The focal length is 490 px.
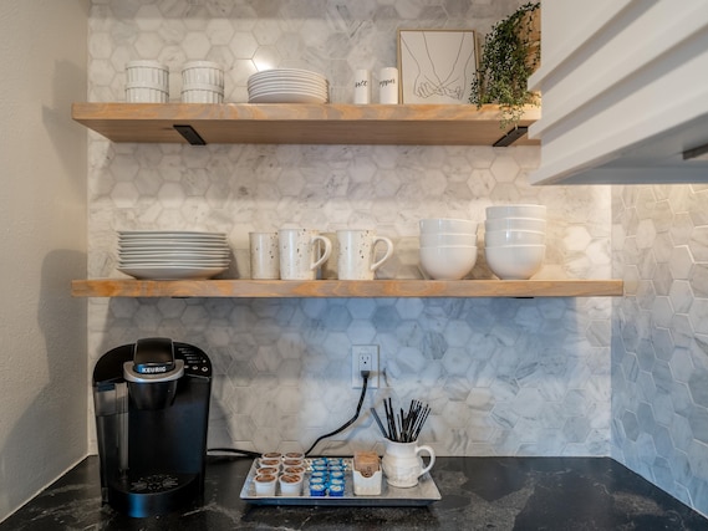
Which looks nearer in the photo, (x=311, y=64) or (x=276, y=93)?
(x=276, y=93)

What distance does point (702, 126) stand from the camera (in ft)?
1.74

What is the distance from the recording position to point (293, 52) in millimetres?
1371

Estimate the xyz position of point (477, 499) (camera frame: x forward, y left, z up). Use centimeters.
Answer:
(114, -28, -53)

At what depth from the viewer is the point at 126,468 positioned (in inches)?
43.9

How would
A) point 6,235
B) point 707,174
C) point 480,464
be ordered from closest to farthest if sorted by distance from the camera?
1. point 707,174
2. point 6,235
3. point 480,464

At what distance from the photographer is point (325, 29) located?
1.37 m

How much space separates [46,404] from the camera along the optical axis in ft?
3.78

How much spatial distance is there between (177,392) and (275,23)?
1013 mm

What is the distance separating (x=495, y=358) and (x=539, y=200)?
46 centimetres

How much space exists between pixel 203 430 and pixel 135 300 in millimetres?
442

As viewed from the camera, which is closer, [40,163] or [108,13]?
[40,163]

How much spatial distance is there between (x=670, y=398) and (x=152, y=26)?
1611mm

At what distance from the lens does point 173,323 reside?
1.35 metres

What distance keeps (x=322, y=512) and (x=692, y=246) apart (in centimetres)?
98

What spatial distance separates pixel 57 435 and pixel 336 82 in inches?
45.9

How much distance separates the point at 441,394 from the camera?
137cm

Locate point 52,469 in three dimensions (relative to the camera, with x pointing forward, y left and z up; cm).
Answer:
(117, 73, -49)

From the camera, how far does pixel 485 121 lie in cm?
116

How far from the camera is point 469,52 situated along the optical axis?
135cm

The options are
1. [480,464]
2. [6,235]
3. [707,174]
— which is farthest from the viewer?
[480,464]

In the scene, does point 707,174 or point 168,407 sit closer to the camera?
point 707,174

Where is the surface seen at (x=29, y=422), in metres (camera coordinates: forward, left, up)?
(1.08, 0.73, -0.35)
